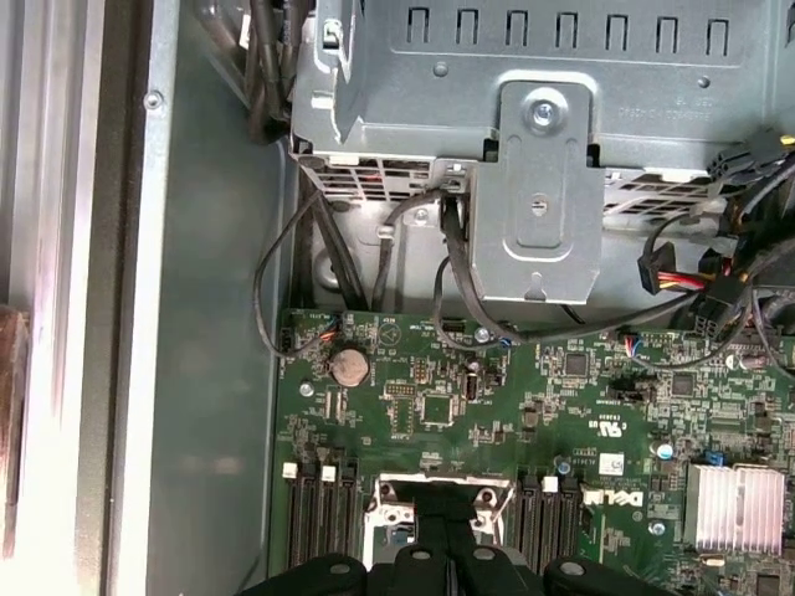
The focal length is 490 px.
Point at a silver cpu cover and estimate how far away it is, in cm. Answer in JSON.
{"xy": [735, 505], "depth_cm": 25.4}
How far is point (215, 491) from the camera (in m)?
0.200
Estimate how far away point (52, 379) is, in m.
0.302
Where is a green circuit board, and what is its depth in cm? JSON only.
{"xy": [542, 406], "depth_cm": 26.6}
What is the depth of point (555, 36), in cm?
18.6
